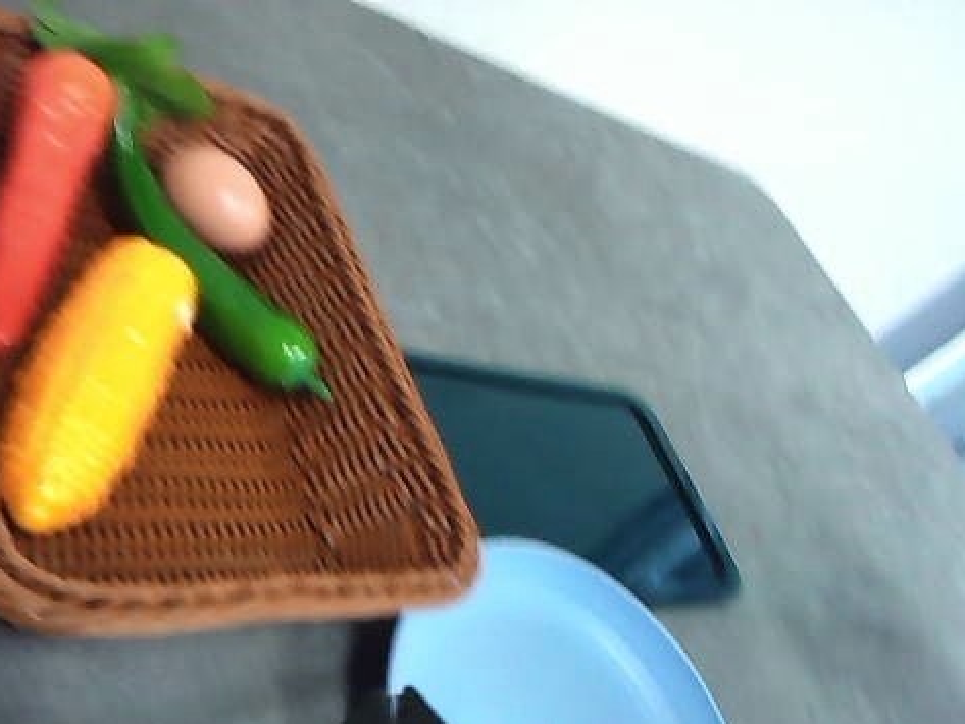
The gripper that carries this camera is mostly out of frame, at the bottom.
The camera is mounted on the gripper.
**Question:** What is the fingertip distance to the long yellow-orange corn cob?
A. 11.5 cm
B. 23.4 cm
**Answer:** B

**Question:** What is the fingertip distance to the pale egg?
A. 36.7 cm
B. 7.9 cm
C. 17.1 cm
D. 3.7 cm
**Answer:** A

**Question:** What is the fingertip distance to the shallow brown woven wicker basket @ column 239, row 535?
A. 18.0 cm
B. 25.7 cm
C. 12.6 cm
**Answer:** B

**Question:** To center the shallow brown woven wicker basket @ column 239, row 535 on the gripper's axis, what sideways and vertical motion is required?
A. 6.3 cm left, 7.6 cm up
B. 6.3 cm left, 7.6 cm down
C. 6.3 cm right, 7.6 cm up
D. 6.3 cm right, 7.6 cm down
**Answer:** B

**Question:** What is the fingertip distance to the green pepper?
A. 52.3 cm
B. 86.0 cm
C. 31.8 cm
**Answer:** C

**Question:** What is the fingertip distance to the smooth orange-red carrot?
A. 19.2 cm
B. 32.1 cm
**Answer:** B

